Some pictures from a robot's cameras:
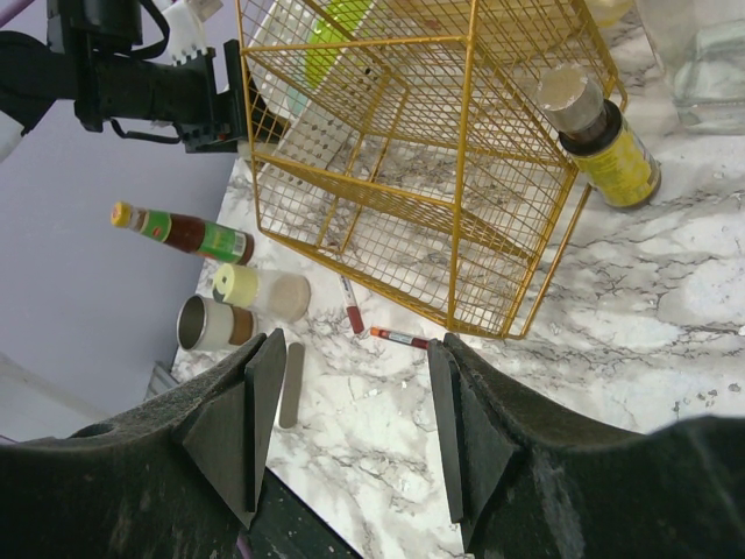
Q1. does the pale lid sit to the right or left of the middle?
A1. right

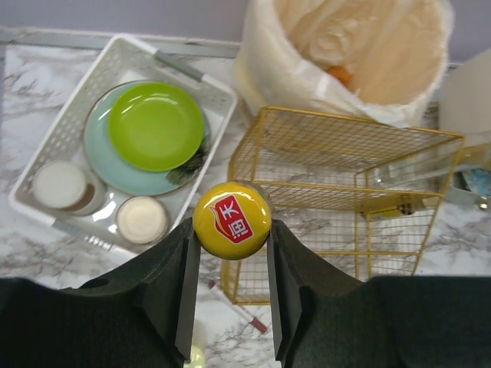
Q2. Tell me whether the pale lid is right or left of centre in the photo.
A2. left

